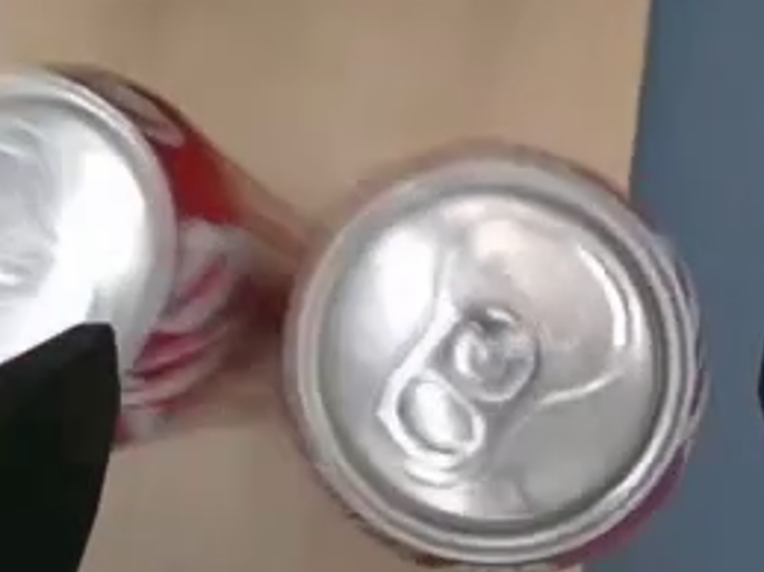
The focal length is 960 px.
Question: the depth at the Coke can seen at (494, 334) in centimeters? Just the number.
Answer: 12.1

Question: Could you tell me the width of the Coke can seen at (494, 334) in centimeters? Just the number.
Answer: 5.2

